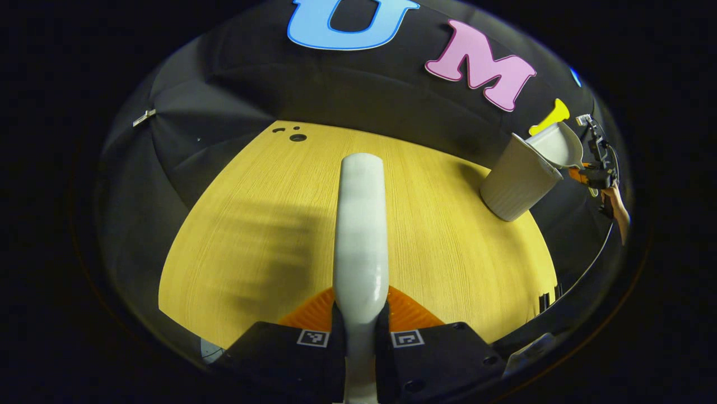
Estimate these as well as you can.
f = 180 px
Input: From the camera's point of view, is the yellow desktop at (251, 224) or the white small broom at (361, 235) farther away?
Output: the yellow desktop
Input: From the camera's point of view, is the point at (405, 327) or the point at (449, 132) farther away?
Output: the point at (449, 132)
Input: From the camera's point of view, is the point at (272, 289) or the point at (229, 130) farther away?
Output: the point at (229, 130)
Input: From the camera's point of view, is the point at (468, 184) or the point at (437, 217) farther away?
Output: the point at (468, 184)
